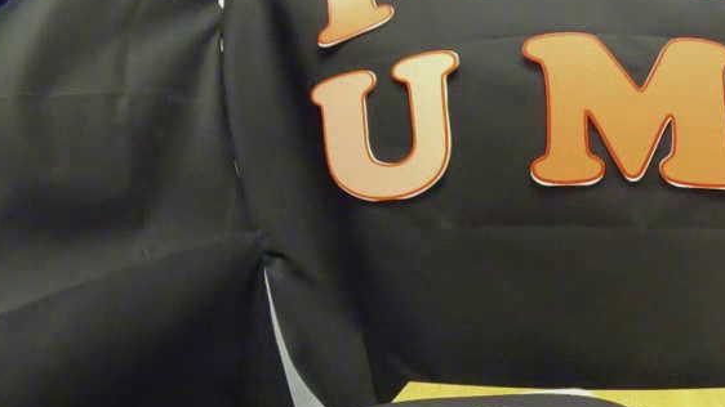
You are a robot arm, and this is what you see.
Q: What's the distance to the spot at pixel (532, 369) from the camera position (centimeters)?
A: 62.9
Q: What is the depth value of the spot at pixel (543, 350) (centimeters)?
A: 61.7
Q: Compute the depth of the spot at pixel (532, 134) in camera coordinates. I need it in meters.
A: 0.622
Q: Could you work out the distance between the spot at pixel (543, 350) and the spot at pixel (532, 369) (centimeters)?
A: 4.9
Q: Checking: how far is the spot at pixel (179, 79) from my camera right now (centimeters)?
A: 87.7
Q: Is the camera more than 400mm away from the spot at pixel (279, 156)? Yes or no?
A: Yes.
